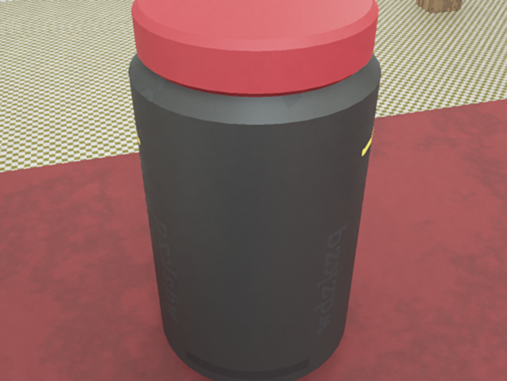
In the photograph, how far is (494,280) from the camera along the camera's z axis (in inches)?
10.21

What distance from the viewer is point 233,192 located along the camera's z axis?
6.17 inches

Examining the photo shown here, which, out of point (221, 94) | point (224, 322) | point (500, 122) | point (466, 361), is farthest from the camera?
point (500, 122)

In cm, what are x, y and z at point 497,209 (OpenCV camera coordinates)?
(12.7, 1.0, 30.1)

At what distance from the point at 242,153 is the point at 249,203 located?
16 mm

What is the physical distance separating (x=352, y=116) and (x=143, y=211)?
6.69 inches

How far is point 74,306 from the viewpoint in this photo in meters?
0.246

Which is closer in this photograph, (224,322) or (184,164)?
(184,164)

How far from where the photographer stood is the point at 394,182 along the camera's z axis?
1.053 ft

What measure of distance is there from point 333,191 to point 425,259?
0.124m

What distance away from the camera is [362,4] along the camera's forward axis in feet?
0.513

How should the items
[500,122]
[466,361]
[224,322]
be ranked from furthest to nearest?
[500,122], [466,361], [224,322]

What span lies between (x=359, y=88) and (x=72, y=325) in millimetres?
156

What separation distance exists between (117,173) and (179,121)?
0.615 ft

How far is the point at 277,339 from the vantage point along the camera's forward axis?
0.193 metres

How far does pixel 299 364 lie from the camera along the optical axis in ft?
0.675

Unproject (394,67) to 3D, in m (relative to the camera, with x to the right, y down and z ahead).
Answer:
(0.624, -0.540, 2.550)

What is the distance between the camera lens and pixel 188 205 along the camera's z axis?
165 millimetres

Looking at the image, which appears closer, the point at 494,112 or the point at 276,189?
the point at 276,189

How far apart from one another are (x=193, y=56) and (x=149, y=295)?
5.50 inches

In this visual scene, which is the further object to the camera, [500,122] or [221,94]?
[500,122]

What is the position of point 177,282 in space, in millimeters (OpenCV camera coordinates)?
(-25, 30, 190)

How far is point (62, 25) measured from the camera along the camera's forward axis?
2959mm
